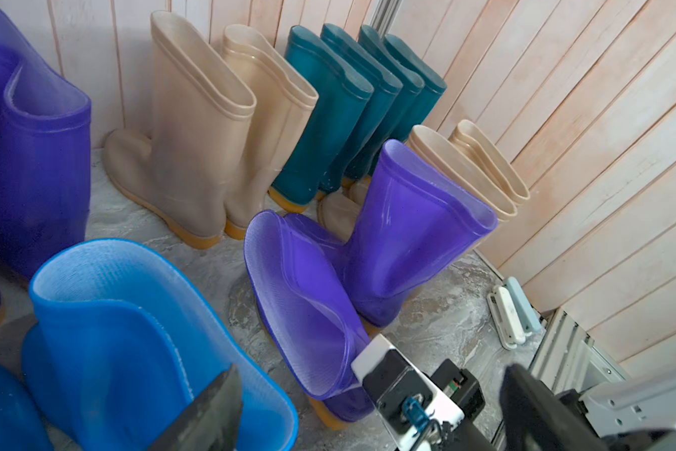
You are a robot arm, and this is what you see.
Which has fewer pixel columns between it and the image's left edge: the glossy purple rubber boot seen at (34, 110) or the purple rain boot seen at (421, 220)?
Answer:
The glossy purple rubber boot.
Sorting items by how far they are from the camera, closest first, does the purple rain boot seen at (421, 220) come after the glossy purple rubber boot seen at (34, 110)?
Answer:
Yes.
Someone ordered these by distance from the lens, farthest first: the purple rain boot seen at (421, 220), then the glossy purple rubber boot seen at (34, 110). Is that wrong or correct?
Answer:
Correct.
